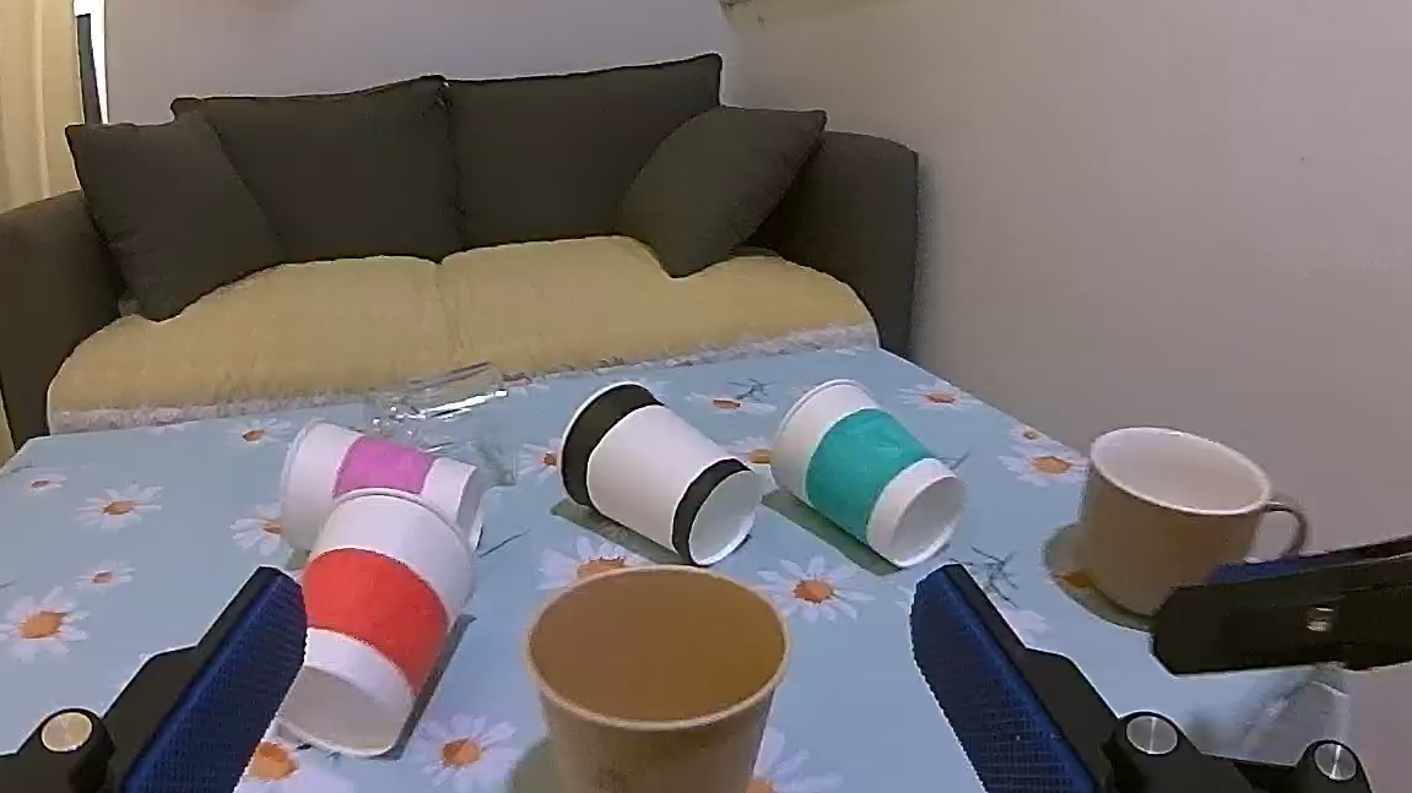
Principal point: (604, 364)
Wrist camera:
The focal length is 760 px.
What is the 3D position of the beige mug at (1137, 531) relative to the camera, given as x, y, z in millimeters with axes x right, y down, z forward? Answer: (230, 73, 271)
